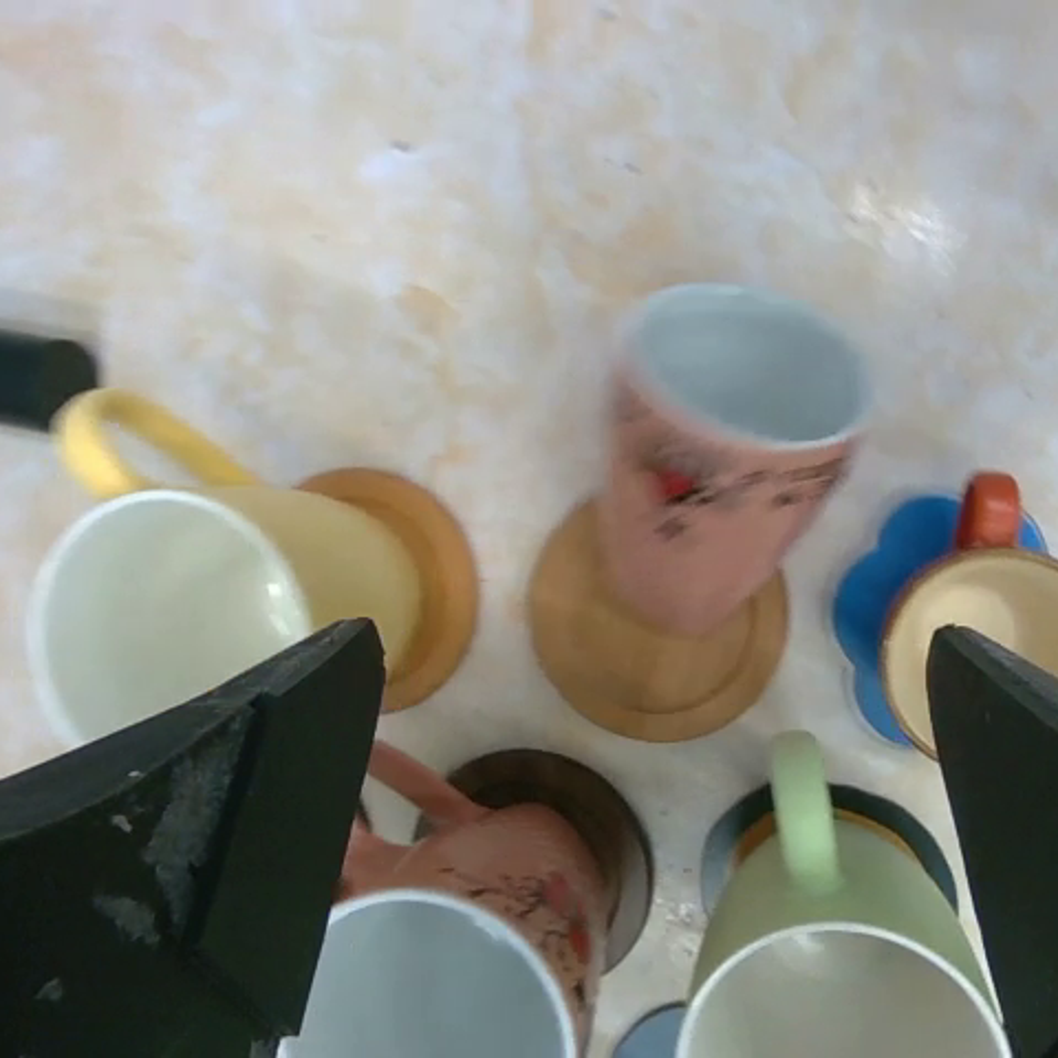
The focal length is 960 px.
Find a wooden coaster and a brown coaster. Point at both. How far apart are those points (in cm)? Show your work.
Wooden coaster: pixel (516, 776), depth ~ 34.1 cm
Brown coaster: pixel (660, 684), depth ~ 33.0 cm
Offset across the image ~ 6.2 cm
Depth offset = 34.1 - 33.0 = 1.1 cm
Distance = sqrt(offset across the image**2 + depth offset**2) = sqrt(6.2**2 + 1.1**2) = 6.3 cm
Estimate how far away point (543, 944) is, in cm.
23.8
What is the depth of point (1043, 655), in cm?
26.3
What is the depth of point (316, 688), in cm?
12.2
